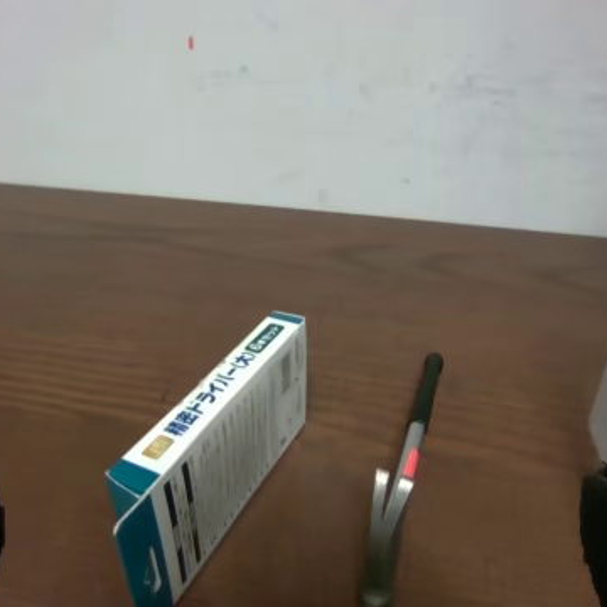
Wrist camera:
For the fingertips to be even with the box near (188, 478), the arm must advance 4.0 in.
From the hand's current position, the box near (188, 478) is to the left.
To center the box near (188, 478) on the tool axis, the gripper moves 1.9 in to the left and 3.6 in down.
